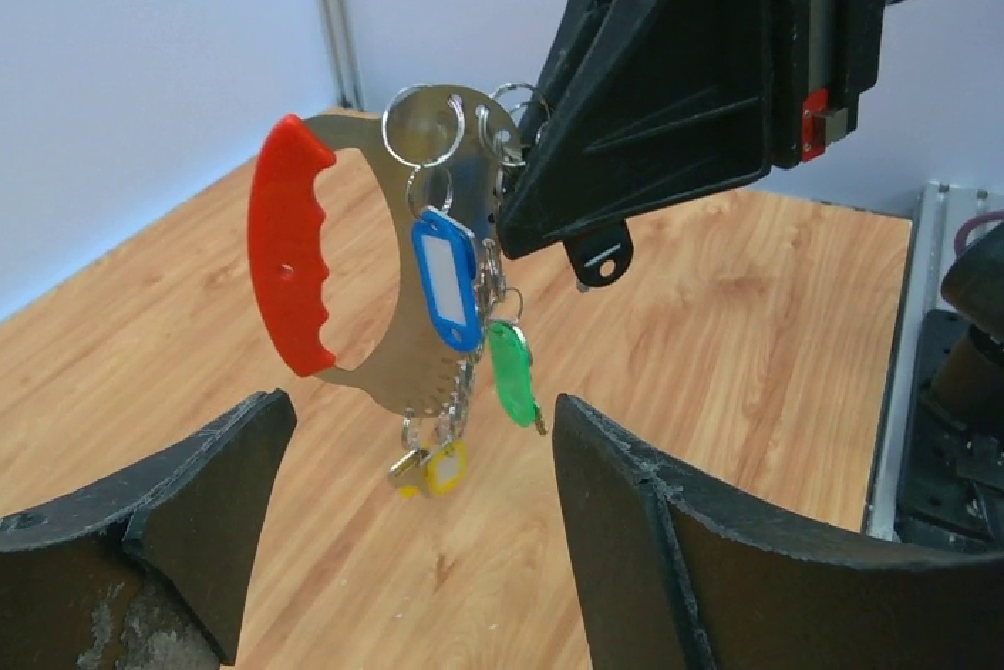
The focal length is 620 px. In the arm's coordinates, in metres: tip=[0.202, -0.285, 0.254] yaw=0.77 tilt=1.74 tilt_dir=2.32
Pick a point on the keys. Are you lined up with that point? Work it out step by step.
Keys: at (448, 279)
Going straight down, the gripper lands: below the picture
Gap right in the picture ≈ 0.010 m
Gap up in the picture ≈ 0.055 m
Picture right, in the arm's axes = (cos(yaw), sin(yaw)) = (cos(0.77), sin(0.77)) = (0.718, 0.696)
Picture up, in the arm's axes = (-sin(yaw), cos(yaw)) = (-0.696, 0.718)
Move = gap right · picture right + gap up · picture up = 0.010 · (0.718, 0.696) + 0.055 · (-0.696, 0.718) = (-0.031, 0.046) m
Goal = tip + move = (0.202, -0.285) + (-0.031, 0.046) = (0.171, -0.239) m
Distance to move = √((-0.031)² + 0.046²) = 0.055 m
Lined up (within 0.02 m)? 0.055 ≥ 0.02, so no
